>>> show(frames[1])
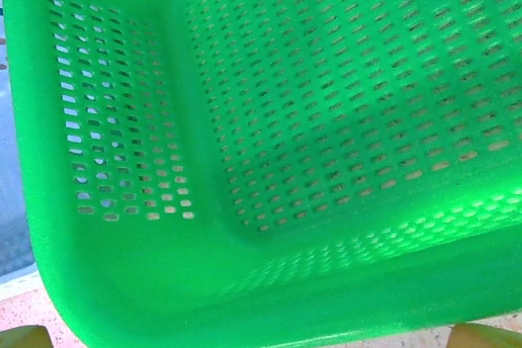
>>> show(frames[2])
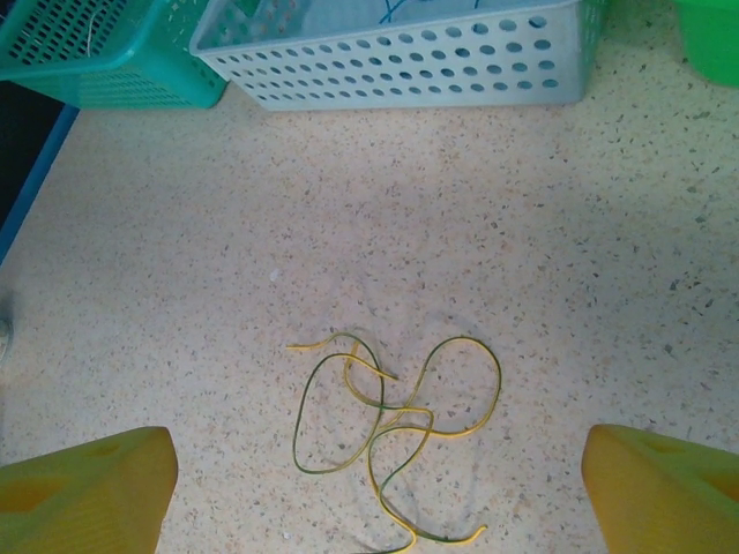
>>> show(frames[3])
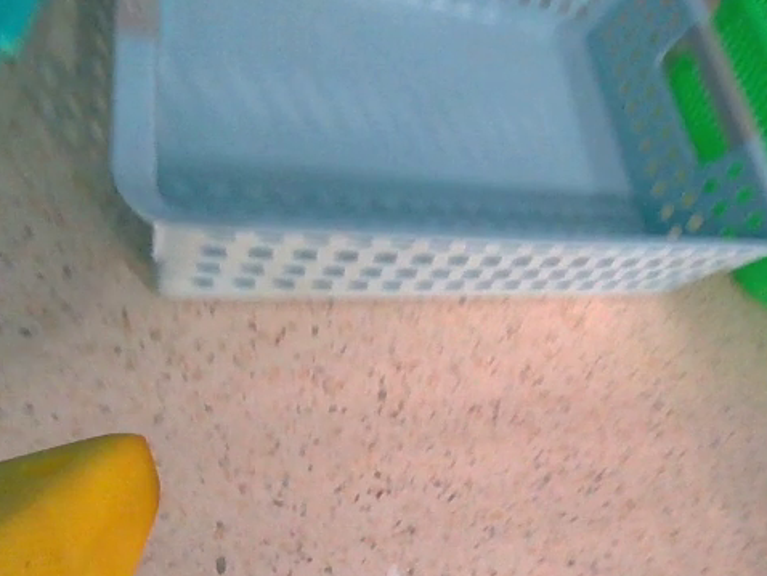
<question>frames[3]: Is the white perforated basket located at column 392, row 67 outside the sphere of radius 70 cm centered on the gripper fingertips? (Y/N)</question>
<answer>N.</answer>
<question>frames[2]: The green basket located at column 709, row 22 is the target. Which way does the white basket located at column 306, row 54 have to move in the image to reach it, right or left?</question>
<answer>Right.</answer>
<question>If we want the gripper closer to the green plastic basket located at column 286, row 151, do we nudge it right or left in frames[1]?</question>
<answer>Right.</answer>
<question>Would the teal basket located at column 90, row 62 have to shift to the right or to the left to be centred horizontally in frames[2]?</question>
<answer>Right.</answer>
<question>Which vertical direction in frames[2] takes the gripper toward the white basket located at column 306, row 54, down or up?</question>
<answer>Up.</answer>
